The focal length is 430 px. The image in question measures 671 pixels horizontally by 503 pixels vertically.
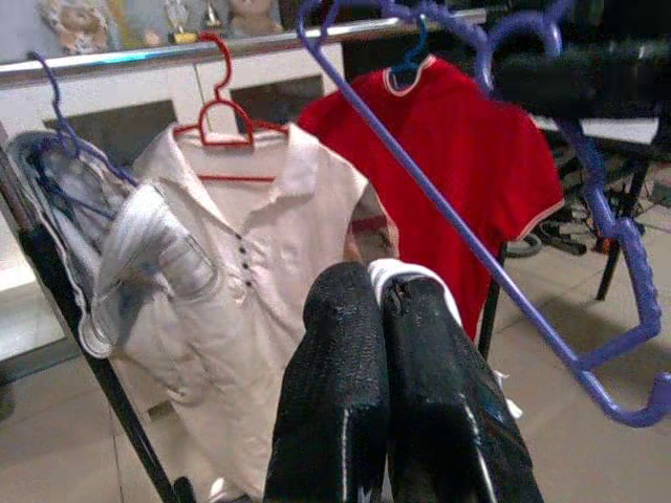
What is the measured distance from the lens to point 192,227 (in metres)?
0.561

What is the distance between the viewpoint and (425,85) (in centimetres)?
60.3

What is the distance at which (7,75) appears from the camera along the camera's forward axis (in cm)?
40.1

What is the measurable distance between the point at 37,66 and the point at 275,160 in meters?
0.252

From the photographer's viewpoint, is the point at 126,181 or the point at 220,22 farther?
the point at 220,22

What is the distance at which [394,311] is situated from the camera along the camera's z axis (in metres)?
0.078

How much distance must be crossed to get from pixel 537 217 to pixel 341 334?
2.177 ft

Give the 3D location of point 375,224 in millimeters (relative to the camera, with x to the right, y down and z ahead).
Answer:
(43, -33, 531)

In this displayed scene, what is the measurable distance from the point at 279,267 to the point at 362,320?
0.531 meters

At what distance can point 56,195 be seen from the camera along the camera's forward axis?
515 mm

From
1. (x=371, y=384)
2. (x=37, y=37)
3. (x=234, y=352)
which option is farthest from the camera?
(x=37, y=37)

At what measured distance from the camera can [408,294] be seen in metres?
0.081

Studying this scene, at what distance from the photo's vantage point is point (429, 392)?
0.060 meters

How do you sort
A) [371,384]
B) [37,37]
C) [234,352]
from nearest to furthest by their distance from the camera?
1. [371,384]
2. [234,352]
3. [37,37]

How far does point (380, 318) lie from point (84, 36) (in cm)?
140.7

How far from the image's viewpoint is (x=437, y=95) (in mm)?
604

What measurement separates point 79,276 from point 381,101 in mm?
468

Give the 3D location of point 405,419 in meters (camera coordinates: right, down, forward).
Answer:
(0.009, 0.024, 0.061)

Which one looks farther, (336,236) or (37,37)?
(37,37)

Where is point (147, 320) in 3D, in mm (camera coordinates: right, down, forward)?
(-225, 80, 490)

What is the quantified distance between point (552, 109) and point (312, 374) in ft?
0.586

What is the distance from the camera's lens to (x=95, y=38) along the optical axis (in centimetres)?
115.2
